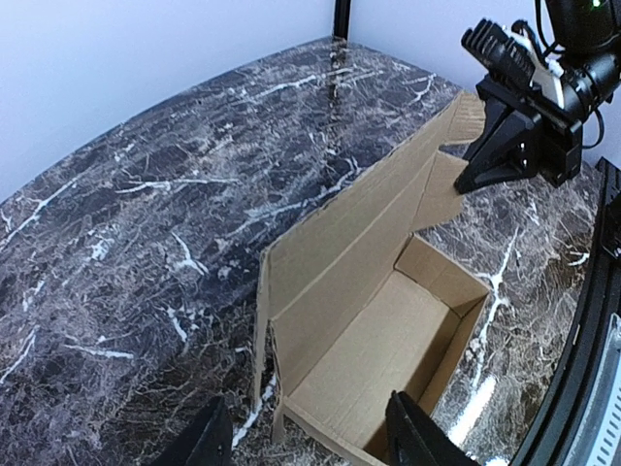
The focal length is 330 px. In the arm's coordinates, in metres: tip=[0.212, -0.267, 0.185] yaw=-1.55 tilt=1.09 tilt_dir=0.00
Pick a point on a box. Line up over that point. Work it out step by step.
Box: at (370, 311)
Where the gripper would land: (300, 441)
Gap right in the picture ≈ 0.063 m
Gap up in the picture ≈ 0.112 m
Picture right, in the arm's axes = (cos(yaw), sin(yaw)) = (cos(-1.55), sin(-1.55)) = (0.021, -1.000)
Picture up, in the arm's axes = (-sin(yaw), cos(yaw)) = (1.000, 0.021)
Move = gap right × picture right + gap up × picture up = 0.063 × (0.021, -1.000) + 0.112 × (1.000, 0.021) = (0.113, -0.061) m
Goal = tip + move = (0.212, -0.267) + (0.113, -0.061) = (0.325, -0.328) m
Length of the move = √(0.113² + (-0.061)²) = 0.128 m
Lined up before moving (within 0.02 m)? 0.128 ≥ 0.02, so no
